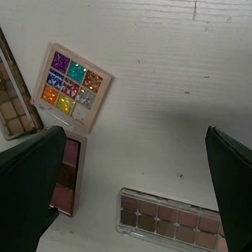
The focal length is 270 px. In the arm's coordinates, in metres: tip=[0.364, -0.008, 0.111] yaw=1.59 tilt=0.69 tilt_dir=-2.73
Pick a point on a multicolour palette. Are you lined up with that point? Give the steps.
Multicolour palette: pixel (72, 85)
Where the gripper would land if lowered vertically: (173, 94)
Offset right in the picture ~ -0.100 m
Offset up in the picture ~ 0.002 m
Picture right, in the arm's axes = (cos(yaw), sin(yaw)) = (cos(1.59), sin(1.59)) = (-0.019, 1.000)
Picture up, in the arm's axes = (-sin(yaw), cos(yaw)) = (-1.000, -0.019)
Move = offset right * picture right + offset up * picture up = -0.100 * (-0.019, 1.000) + 0.002 * (-1.000, -0.019) = (0.000, -0.100) m
Target = tip + move = (0.364, -0.008) + (0.000, -0.100) = (0.364, -0.108) m
Length of the move = sqrt(0.000**2 + (-0.100)**2) = 0.100 m
Lined up (within 0.02 m)? 0.100 >= 0.02, so no
